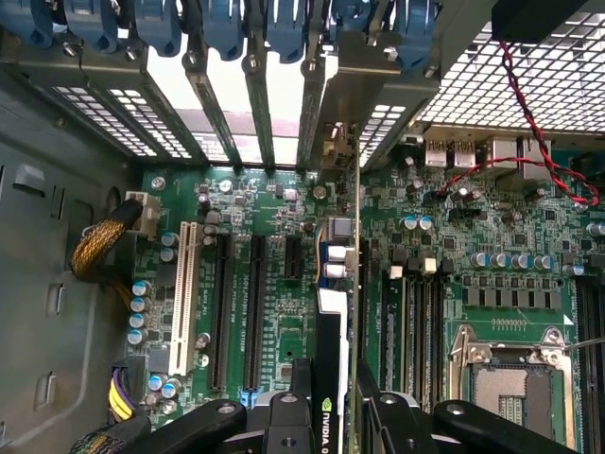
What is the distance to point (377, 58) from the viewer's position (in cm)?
12.4

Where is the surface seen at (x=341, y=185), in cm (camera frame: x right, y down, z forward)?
(2.5, -2.8, 23.2)

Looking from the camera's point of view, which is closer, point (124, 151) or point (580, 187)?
point (124, 151)

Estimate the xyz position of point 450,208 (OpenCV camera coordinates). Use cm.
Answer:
(9.4, -1.5, 23.5)

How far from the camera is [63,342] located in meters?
0.169

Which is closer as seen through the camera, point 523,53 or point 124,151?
point 523,53

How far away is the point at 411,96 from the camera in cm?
13.4

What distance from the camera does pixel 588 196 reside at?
24.0 centimetres

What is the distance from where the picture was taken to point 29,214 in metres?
0.143

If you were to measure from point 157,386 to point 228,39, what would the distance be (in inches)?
7.29

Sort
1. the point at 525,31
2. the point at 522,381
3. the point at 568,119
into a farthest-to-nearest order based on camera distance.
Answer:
1. the point at 522,381
2. the point at 568,119
3. the point at 525,31

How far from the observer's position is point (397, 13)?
114mm

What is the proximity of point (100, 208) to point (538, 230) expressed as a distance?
0.262 m

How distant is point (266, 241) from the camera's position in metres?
0.229

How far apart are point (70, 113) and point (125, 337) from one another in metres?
0.128

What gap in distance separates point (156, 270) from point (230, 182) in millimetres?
69

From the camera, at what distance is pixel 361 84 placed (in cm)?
12.9

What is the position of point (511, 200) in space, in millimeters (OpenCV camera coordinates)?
(136, -20, 238)

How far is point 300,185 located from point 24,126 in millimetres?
141

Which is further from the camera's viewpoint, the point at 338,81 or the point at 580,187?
the point at 580,187

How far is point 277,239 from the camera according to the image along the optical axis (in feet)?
0.751

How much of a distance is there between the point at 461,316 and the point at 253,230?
13.8cm

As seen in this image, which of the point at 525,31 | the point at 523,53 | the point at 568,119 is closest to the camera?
the point at 525,31
